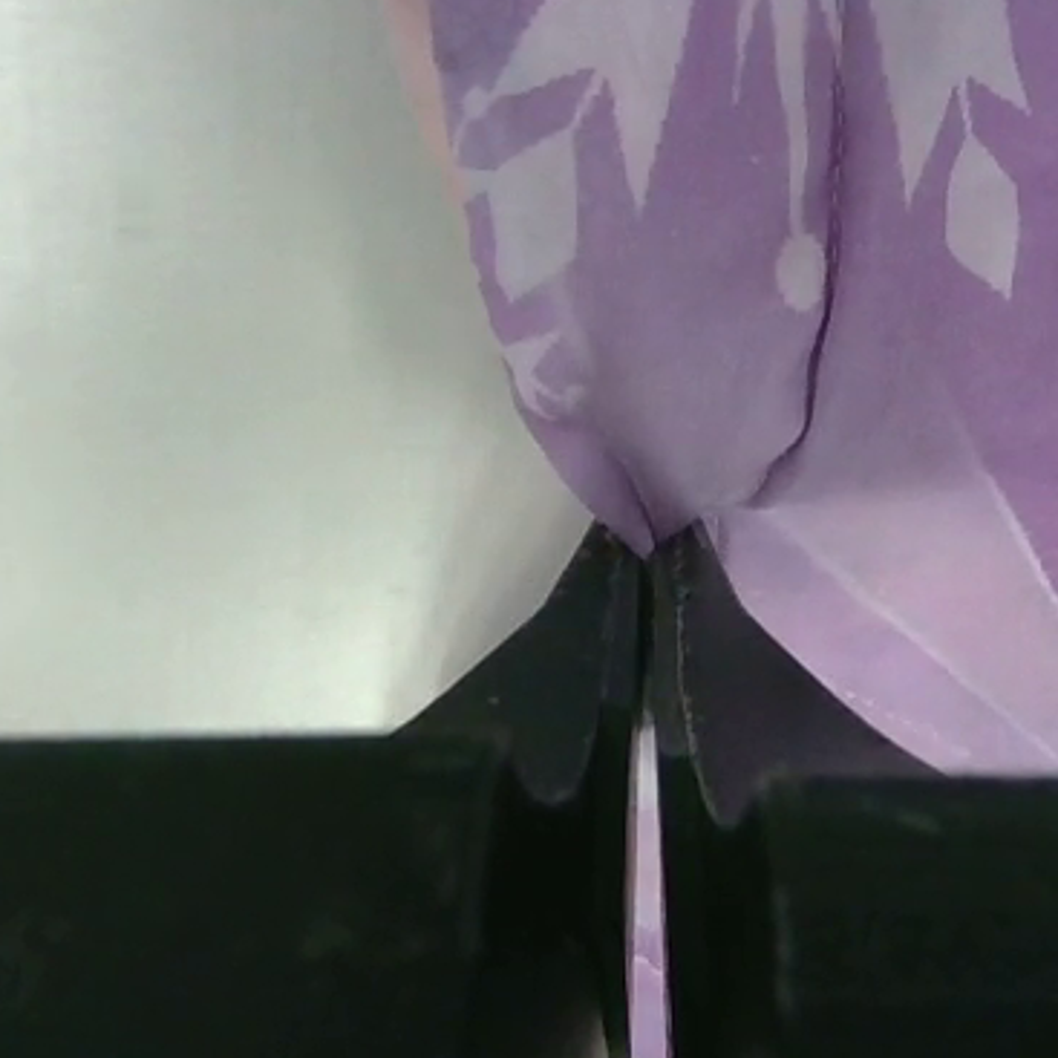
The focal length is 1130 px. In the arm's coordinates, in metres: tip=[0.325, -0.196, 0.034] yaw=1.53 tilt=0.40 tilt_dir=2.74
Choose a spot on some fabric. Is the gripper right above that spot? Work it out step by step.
Fabric: at (684, 485)
Where the gripper would land: (633, 484)
Offset right in the image ≈ 0.006 m
Offset up in the image ≈ 0.009 m
Image right, in the arm's axes = (cos(yaw), sin(yaw)) = (cos(1.53), sin(1.53)) = (0.041, 0.999)
Image up, in the arm's axes = (-sin(yaw), cos(yaw)) = (-0.999, 0.041)
Move = offset right × image right + offset up × image up = 0.006 × (0.041, 0.999) + 0.009 × (-0.999, 0.041) = (-0.009, 0.006) m
Target = tip + move = (0.325, -0.196) + (-0.009, 0.006) = (0.316, -0.190) m
Distance to move = √((-0.009)² + 0.006²) = 0.011 m
Lined up (within 0.02 m)? 0.011 < 0.02, so yes
